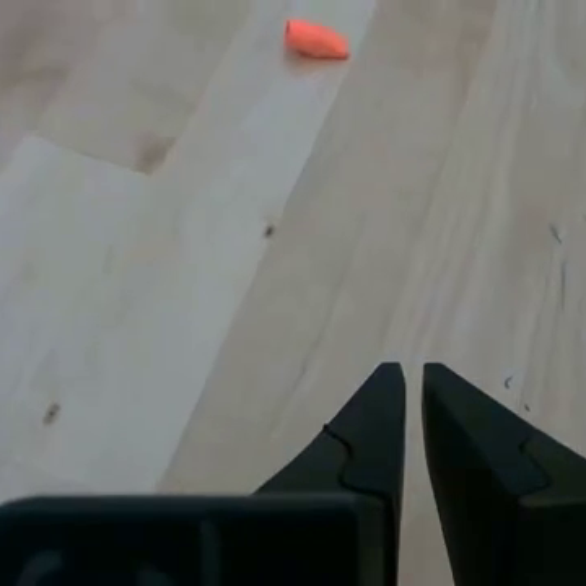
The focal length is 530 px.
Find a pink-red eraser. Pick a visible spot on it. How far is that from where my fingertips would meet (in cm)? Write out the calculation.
Where the fingertips would meet: pixel (414, 390), depth ~ 11.0 cm
Pink-red eraser: pixel (314, 38), depth ~ 20.0 cm
Forward = object depth - fingertip depth = 20.0 - 11.0 = 9.0 cm
Right of the fingertips ~ -2.9 cm
Down from the fingertips ~ -11.8 cm
Total distance = sqrt(forward**2 + right**2 + down**2) = sqrt(9.0**2 + (-2.9)**2 + (-11.8)**2) = 15.1 cm
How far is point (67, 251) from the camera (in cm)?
16.8
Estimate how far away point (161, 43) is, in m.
0.200
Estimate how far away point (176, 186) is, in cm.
17.9
